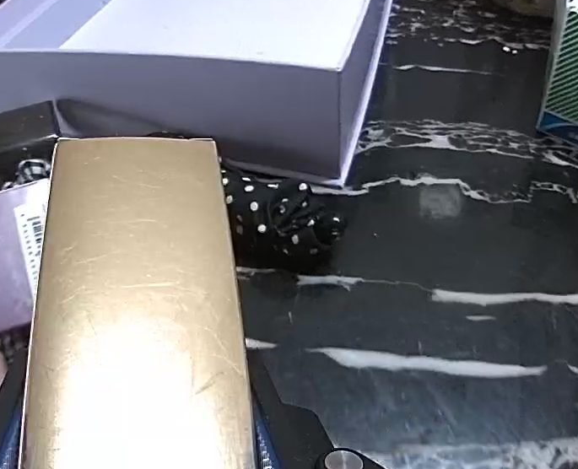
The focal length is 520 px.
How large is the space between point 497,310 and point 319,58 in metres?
0.176

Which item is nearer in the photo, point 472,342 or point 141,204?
point 141,204

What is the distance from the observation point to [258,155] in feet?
0.747

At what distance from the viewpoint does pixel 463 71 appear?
28.4cm

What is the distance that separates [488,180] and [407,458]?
130mm

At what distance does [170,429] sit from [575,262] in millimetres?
182

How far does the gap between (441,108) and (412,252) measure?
97 millimetres

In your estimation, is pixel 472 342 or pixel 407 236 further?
pixel 407 236

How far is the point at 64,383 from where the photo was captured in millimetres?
86

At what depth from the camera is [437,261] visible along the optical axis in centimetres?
20.1

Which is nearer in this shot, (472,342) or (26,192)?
(26,192)

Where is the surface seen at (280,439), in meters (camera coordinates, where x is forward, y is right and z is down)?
(0.085, 0.000, 0.035)

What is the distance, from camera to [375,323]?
0.608 ft

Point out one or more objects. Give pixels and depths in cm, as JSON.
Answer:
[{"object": "open lilac box", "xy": [175, 56], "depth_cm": 19.9}, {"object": "gold case", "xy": [137, 326], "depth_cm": 10.0}, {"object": "desk", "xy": [445, 258], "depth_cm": 20.2}]

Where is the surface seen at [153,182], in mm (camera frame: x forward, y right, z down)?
(126, -33, -13)

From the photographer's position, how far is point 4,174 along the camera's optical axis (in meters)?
0.208

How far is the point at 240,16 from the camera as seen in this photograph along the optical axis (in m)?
0.330

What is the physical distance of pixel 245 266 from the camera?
0.666 feet
